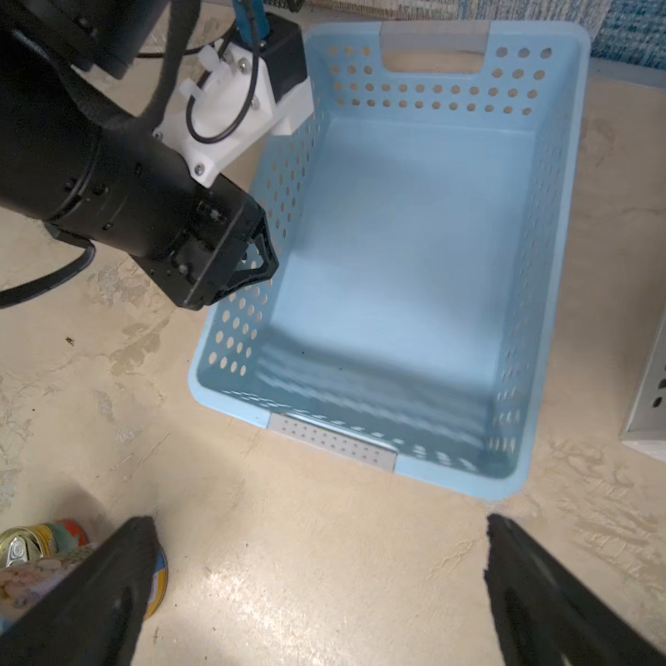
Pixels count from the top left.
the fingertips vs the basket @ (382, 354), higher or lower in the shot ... lower
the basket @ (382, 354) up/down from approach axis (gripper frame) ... down: 7 centimeters
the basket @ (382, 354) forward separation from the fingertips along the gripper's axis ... 21 centimeters
